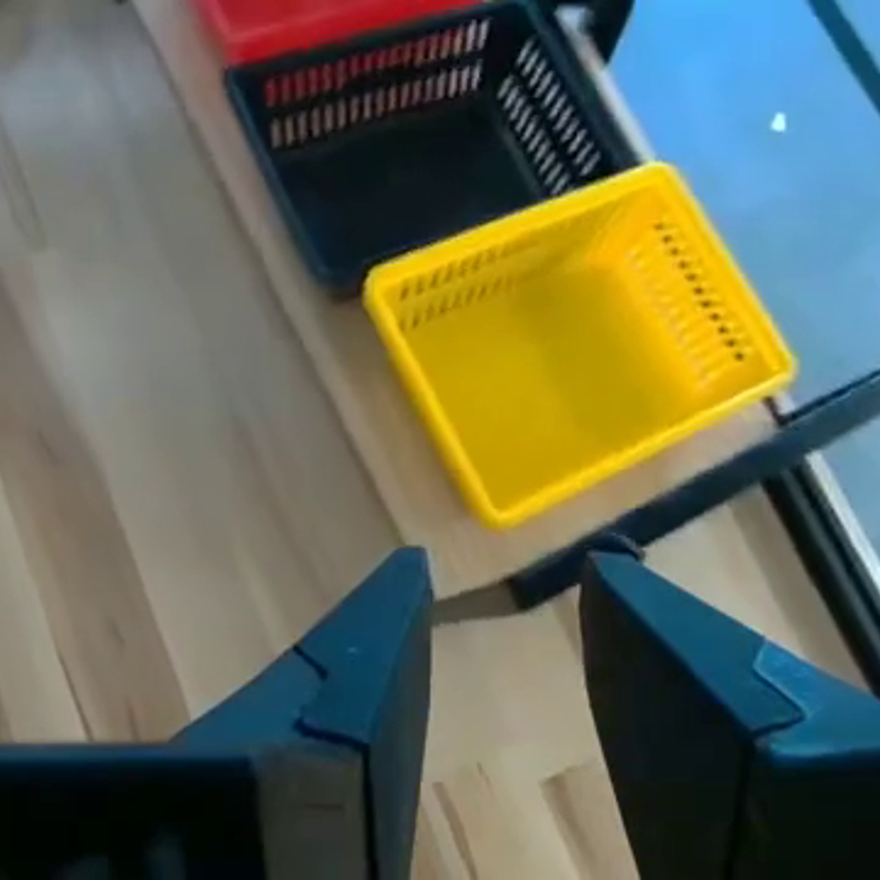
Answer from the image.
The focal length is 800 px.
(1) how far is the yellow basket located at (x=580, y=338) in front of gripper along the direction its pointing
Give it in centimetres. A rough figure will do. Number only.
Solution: 31
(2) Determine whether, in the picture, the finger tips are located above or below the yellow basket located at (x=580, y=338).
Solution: below
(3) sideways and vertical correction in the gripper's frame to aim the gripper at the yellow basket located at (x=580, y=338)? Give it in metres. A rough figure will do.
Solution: right: 0.06, down: 0.04
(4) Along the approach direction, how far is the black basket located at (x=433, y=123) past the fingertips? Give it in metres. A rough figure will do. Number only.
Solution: 0.39
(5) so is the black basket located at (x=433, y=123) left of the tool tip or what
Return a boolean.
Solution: true
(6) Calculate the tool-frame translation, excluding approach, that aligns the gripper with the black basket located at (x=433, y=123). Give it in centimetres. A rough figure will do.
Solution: left: 1, up: 7
